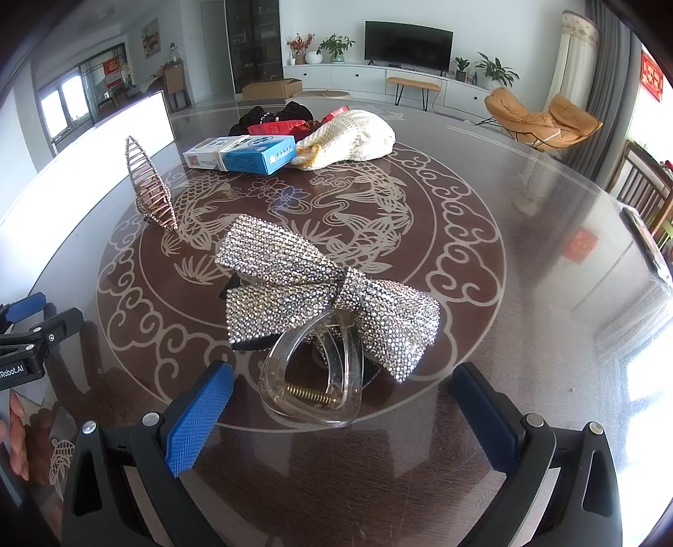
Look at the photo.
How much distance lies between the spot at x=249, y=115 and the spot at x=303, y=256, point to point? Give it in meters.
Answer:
0.270 m.
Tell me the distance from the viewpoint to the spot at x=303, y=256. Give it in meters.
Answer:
0.086 m.
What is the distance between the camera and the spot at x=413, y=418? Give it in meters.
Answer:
0.103 m.
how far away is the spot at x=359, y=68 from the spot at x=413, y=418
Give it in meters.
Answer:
2.997 m.
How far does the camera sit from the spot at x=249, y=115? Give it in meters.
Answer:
0.244 m.
